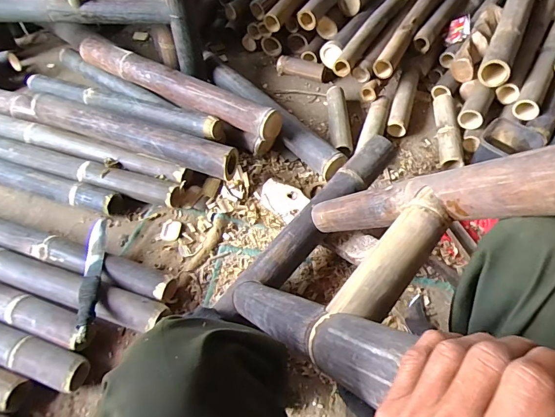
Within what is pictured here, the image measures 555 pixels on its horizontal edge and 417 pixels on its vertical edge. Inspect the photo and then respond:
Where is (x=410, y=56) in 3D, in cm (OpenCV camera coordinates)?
(37.9, -43.2, 106.7)

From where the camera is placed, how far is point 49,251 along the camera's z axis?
762 mm

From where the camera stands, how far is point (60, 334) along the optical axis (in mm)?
684

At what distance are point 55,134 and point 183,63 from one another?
380mm

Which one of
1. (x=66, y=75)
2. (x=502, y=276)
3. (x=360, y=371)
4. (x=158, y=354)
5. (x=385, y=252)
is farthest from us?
(x=66, y=75)

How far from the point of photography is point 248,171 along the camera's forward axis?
3.128ft

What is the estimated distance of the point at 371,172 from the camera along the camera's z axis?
0.787 metres

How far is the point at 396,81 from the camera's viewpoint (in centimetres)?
111.8

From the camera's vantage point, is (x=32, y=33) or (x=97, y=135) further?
(x=32, y=33)

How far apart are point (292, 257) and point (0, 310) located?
53.8cm

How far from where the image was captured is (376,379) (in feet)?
0.900

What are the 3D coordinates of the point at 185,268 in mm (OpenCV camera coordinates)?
(-194, 127, 797)

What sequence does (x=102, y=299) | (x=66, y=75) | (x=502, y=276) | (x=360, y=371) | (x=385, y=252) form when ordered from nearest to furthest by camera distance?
(x=360, y=371)
(x=502, y=276)
(x=385, y=252)
(x=102, y=299)
(x=66, y=75)

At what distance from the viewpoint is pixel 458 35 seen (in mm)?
1085

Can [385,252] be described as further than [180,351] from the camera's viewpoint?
Yes

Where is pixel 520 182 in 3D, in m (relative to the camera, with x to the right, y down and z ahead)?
(0.217, -0.023, 0.334)

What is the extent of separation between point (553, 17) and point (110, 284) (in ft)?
4.700

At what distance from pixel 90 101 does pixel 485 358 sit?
1.058m

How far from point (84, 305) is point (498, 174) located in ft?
2.214

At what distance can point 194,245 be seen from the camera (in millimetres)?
834

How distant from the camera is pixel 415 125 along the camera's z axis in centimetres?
103.4

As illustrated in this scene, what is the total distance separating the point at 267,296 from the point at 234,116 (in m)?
0.494

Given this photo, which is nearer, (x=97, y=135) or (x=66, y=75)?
(x=97, y=135)
